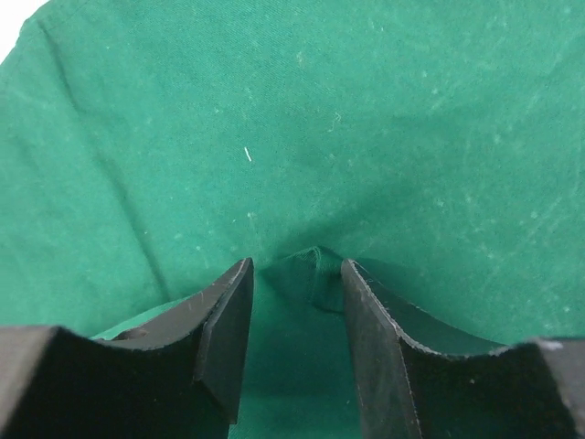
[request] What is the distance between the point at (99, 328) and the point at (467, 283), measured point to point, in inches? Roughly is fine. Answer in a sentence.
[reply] The direct distance between the point at (99, 328) and the point at (467, 283) works out to 8 inches.
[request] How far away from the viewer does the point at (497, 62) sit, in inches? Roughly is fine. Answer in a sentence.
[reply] The camera sees the point at (497, 62) at a depth of 5 inches.
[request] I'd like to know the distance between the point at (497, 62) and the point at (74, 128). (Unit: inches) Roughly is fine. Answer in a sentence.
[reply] The point at (497, 62) and the point at (74, 128) sit about 8 inches from each other.
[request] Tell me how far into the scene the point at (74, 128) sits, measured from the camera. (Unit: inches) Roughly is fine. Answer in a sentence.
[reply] The point at (74, 128) lies at roughly 8 inches from the camera.
